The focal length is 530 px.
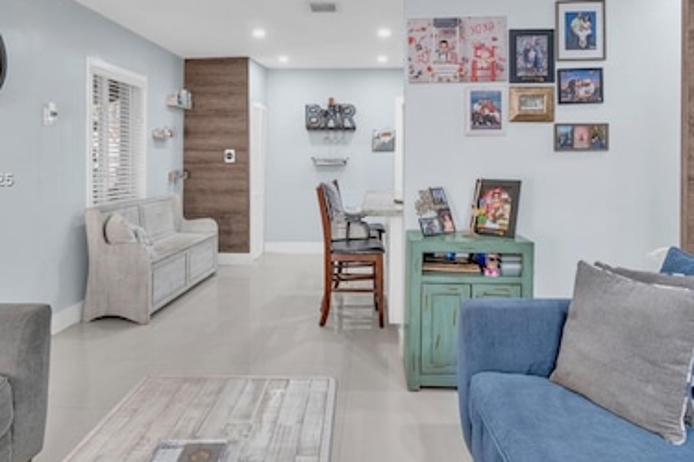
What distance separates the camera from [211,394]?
2.03 m

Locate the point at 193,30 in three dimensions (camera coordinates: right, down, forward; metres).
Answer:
(-1.48, -1.95, 5.05)

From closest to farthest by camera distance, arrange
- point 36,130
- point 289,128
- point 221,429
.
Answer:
point 221,429 → point 36,130 → point 289,128

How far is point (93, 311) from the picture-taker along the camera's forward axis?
4499mm

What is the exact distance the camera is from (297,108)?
7.28 meters

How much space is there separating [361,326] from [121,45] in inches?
134

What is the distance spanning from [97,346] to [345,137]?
4281 mm

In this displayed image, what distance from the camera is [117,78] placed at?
4957 mm

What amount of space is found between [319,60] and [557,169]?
395 cm

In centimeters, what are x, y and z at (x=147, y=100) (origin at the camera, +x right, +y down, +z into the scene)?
(-206, -137, 552)

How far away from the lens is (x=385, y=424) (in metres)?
2.76

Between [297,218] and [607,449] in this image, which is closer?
[607,449]

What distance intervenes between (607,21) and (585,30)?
0.49ft

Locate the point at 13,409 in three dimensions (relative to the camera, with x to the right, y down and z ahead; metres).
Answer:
(-1.25, 0.66, 2.14)

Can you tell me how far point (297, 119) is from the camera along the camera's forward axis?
7296 mm

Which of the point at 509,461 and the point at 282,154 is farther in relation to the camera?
the point at 282,154

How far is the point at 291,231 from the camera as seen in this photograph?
294 inches

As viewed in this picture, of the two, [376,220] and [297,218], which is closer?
[376,220]

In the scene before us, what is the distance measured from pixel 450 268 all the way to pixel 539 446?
5.37 feet

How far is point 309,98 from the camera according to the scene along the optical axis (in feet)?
23.7

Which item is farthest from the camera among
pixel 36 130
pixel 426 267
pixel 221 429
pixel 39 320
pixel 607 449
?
pixel 36 130

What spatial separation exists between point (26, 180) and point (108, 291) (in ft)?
3.66

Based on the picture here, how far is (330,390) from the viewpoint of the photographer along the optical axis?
2022 millimetres
